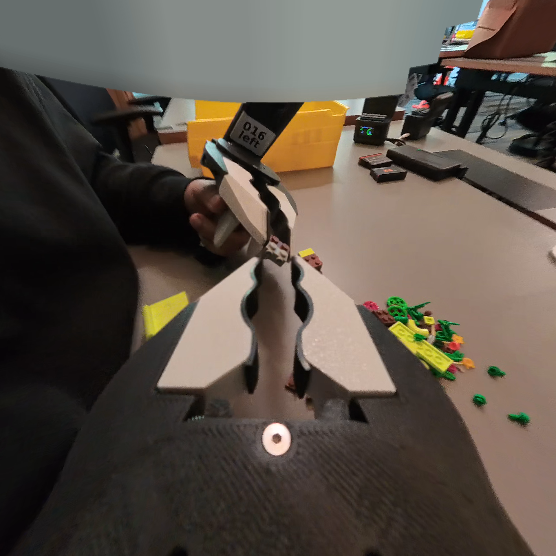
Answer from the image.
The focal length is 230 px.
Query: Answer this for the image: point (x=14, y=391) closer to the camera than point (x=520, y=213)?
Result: Yes.
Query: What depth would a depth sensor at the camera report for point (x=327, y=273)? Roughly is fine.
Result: 27 centimetres.
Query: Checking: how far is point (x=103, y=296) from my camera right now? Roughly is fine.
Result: 21 centimetres.
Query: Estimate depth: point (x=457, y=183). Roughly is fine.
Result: 42 centimetres.
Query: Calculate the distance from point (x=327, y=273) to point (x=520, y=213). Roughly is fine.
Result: 32 centimetres.
